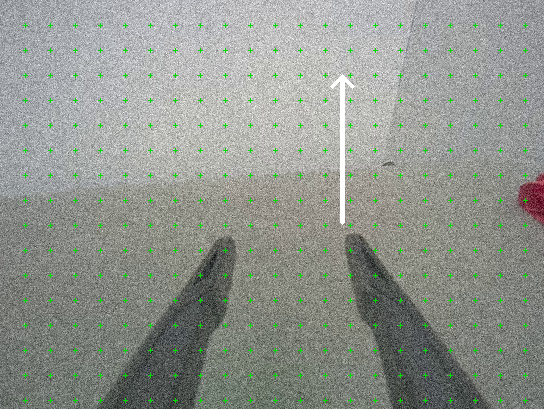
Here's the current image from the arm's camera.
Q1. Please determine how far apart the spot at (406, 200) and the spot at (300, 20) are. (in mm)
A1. 343

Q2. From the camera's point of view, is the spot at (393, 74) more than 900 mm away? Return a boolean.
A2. false

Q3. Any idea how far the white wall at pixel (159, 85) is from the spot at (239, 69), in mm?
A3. 131

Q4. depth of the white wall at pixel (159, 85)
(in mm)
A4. 458

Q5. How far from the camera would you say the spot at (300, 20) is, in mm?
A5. 444

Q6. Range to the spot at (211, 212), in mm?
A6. 297

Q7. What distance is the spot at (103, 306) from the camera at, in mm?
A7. 201

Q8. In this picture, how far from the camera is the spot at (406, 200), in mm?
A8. 309

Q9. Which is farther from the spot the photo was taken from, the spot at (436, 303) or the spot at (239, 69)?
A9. spot at (239, 69)

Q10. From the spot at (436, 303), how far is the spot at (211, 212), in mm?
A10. 218

